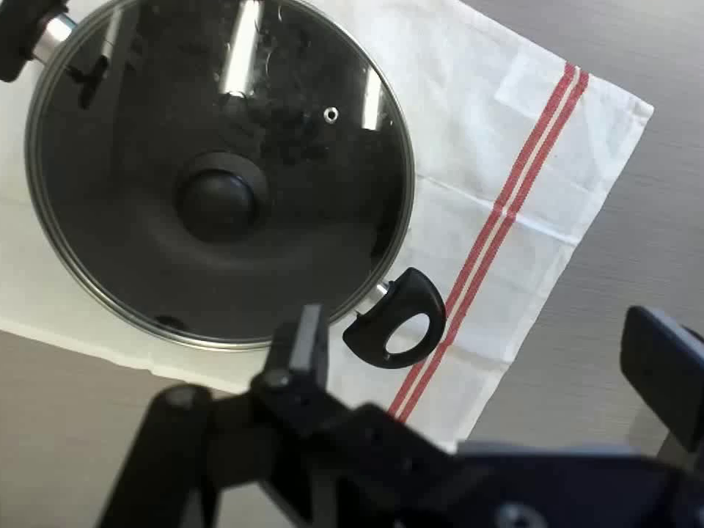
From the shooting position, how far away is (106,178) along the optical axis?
1.145 feet

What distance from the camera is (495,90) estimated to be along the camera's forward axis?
1.397 ft

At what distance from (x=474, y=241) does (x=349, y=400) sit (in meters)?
0.195

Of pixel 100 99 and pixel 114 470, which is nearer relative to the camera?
pixel 100 99

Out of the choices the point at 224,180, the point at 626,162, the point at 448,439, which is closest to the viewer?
the point at 224,180

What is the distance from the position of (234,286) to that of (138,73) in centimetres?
14.8

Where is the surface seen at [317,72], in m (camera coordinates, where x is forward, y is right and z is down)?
(0.308, -0.020, -0.109)

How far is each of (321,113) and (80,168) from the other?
161 mm

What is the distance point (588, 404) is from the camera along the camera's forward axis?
1.779 feet

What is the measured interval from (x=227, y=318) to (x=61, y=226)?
0.124 meters

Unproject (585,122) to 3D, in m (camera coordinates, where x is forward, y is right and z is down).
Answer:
(0.436, 0.192, -0.117)

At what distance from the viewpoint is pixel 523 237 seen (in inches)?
18.62

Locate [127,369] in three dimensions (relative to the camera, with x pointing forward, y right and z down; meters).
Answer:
(0.514, -0.211, 0.099)

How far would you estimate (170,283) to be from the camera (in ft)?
1.256

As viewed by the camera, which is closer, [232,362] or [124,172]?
[124,172]

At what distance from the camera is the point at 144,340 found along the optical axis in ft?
1.647

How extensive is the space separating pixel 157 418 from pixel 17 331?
0.478 m

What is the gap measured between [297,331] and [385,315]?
245mm

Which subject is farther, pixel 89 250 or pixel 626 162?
pixel 626 162

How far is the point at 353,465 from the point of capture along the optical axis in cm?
8.6

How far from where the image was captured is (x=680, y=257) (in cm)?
48.4

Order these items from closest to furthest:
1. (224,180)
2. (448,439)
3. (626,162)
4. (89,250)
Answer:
(224,180), (89,250), (626,162), (448,439)

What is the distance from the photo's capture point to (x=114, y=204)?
357mm
